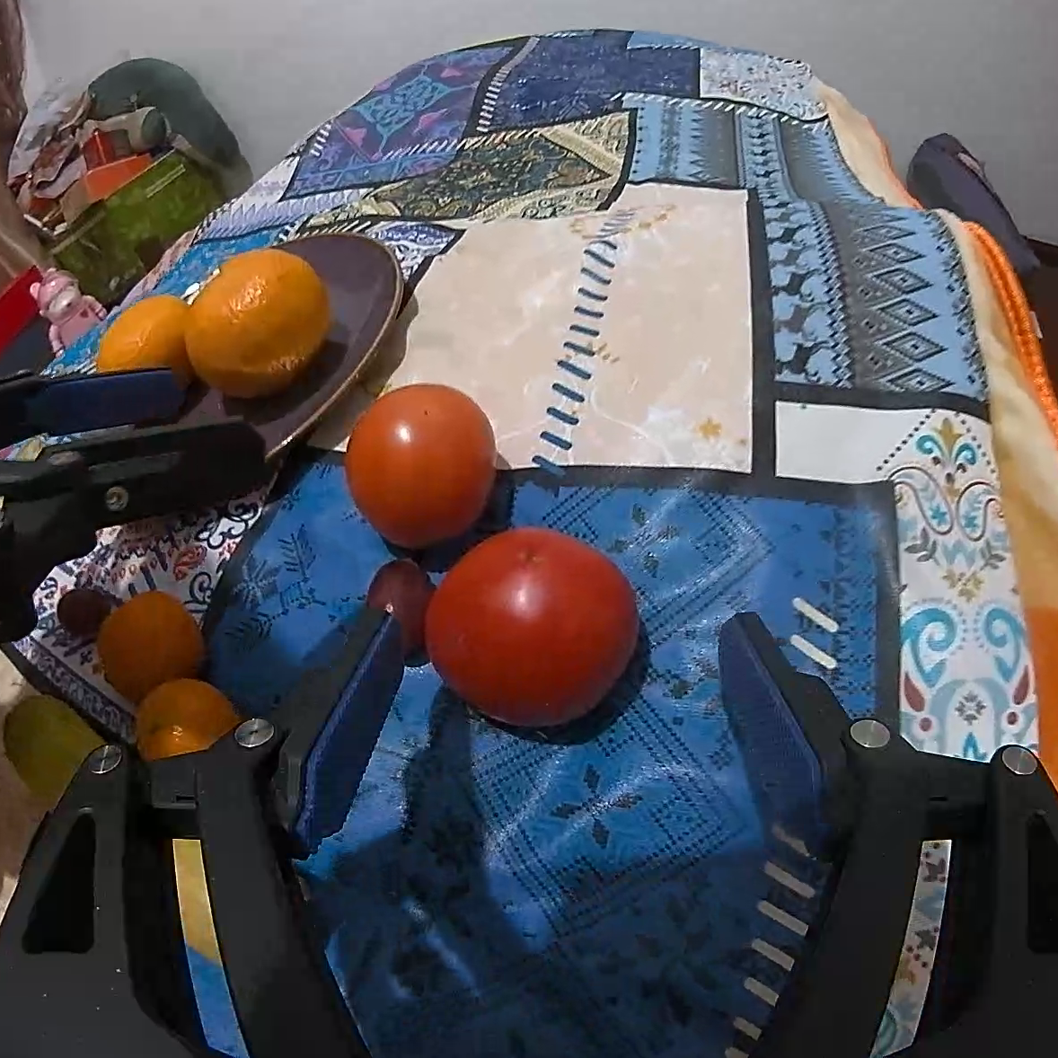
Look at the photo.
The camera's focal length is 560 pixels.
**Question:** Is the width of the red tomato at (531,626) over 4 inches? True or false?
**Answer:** false

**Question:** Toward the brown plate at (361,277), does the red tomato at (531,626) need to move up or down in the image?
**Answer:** up

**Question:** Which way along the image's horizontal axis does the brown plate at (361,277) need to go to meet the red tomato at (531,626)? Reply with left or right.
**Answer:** right

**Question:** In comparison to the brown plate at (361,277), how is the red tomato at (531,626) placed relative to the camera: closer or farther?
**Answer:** closer

